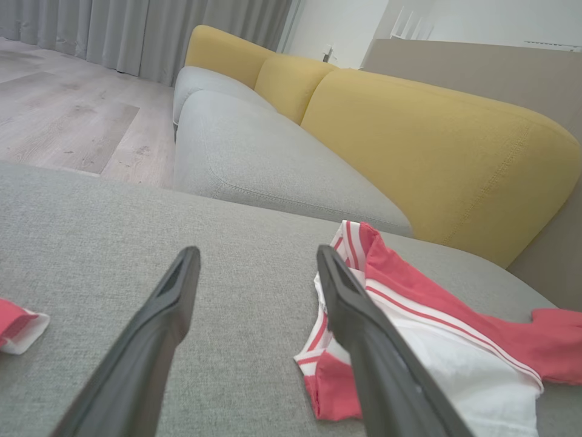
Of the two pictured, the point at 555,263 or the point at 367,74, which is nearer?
the point at 555,263

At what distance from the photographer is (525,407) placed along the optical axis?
0.213 meters

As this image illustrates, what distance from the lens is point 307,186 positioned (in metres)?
0.648

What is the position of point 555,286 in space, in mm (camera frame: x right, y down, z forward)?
(677, 174, 802)

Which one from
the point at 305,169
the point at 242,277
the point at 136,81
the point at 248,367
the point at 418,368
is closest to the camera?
the point at 418,368

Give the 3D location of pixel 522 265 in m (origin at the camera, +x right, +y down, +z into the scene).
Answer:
(0.639, 0.131, 0.868)

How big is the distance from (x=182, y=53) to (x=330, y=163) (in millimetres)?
2935

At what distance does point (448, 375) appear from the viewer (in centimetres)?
20.7

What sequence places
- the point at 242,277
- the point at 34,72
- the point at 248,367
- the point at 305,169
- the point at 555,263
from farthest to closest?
the point at 34,72 → the point at 555,263 → the point at 305,169 → the point at 242,277 → the point at 248,367

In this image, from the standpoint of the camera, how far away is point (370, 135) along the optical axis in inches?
42.79

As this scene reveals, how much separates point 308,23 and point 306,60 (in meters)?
1.055

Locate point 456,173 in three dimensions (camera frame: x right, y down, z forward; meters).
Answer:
(0.399, -0.107, 0.766)

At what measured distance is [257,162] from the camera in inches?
25.07

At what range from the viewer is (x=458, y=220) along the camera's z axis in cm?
75.5

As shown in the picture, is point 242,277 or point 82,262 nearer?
point 82,262

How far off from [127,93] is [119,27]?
1.103 metres

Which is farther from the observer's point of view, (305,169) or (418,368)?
(305,169)

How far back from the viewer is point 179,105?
1.572m

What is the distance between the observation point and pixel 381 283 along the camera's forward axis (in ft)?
0.808

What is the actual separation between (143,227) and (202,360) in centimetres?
14.1

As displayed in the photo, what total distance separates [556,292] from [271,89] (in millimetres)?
1881

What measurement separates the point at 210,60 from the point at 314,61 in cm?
108.1

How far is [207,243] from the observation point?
0.876 ft
